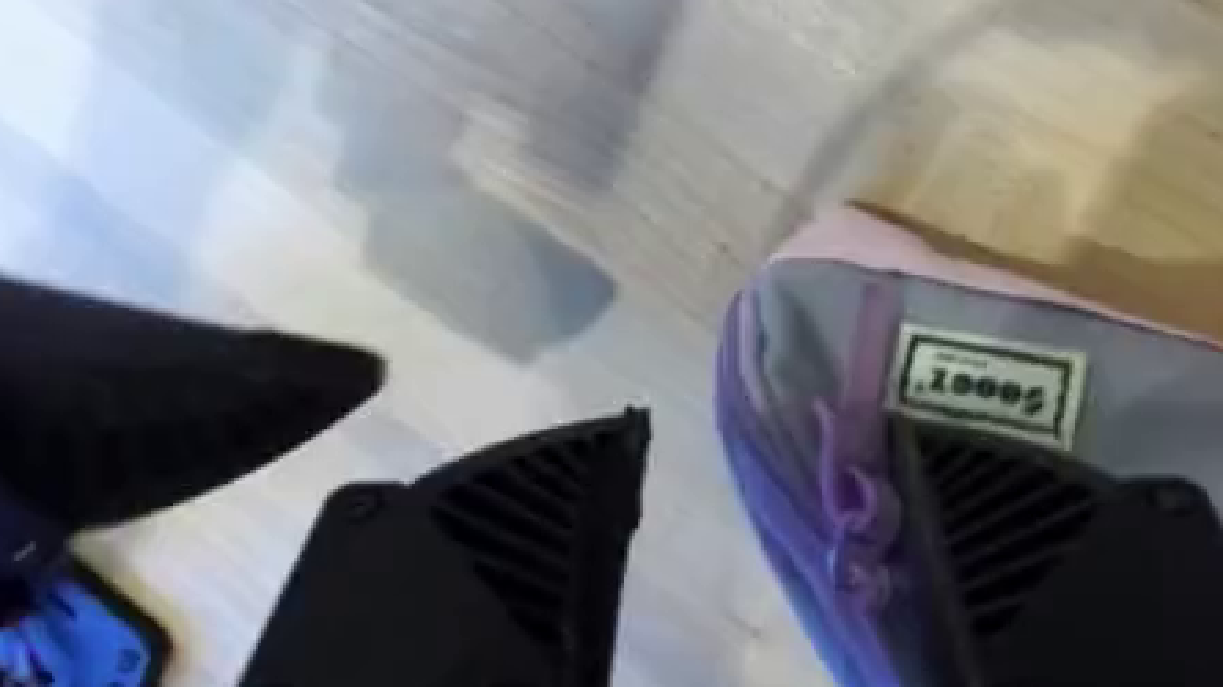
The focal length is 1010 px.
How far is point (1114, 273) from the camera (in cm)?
24.3
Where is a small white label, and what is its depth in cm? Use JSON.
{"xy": [990, 386], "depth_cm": 22.3}
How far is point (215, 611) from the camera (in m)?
0.38
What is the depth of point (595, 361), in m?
0.30
